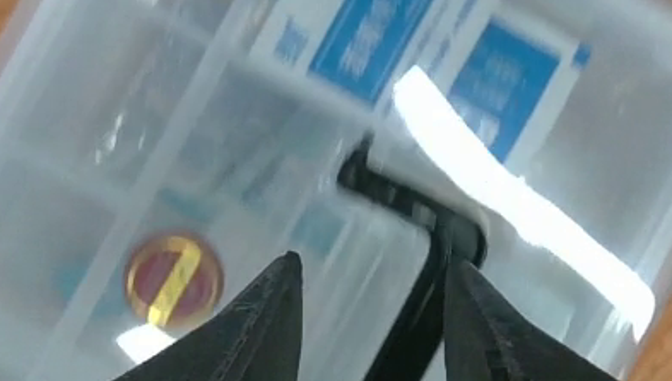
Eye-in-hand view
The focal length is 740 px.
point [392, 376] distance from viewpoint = 18.0 centimetres
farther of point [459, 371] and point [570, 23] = point [570, 23]
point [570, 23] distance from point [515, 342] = 11.8 centimetres
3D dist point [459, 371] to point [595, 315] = 8.4 centimetres
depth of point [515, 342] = 9.8 centimetres
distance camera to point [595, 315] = 18.8 centimetres
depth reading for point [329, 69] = 18.6 centimetres
